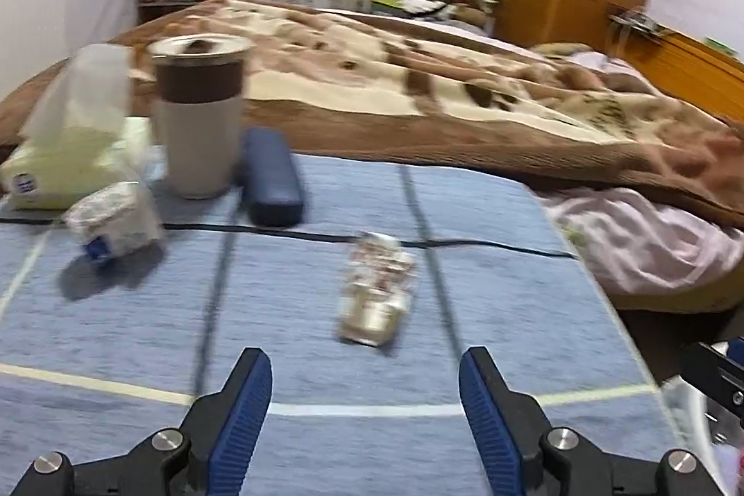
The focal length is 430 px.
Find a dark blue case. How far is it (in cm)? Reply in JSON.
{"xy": [271, 176], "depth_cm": 35.8}
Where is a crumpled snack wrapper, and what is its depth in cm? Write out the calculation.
Pixel: (377, 288)
Edges: (345, 284), (411, 296)
Apparent size = √((411 − 345)² + (296 − 284)²) = 67 px
True size ≈ 4.3 cm
Depth = focal length × true size / apparent size = 430 × 4.3 / 67 = 27.6 cm
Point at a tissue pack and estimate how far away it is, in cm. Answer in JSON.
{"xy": [69, 169], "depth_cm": 28.7}
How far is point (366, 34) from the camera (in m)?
1.149
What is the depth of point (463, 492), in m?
0.192
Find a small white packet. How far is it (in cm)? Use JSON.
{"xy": [115, 223], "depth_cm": 25.1}
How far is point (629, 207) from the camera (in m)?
0.613
